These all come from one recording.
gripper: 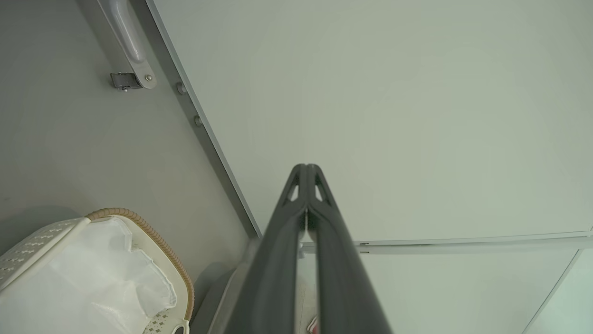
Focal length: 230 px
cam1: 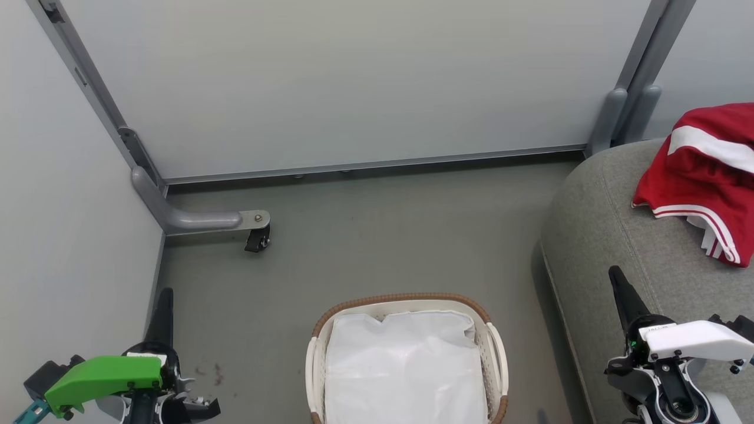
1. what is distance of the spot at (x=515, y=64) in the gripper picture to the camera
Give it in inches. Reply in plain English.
18 in or so.
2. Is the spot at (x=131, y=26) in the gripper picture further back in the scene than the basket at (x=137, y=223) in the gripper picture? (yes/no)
yes
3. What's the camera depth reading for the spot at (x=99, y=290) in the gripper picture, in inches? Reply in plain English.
15 in from the camera.
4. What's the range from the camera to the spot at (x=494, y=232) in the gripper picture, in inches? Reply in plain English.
Estimated at 28 in.
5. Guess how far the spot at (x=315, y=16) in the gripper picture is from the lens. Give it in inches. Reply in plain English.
19 in.
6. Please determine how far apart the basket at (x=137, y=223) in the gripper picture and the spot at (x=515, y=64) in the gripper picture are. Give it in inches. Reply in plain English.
I get 31 in.
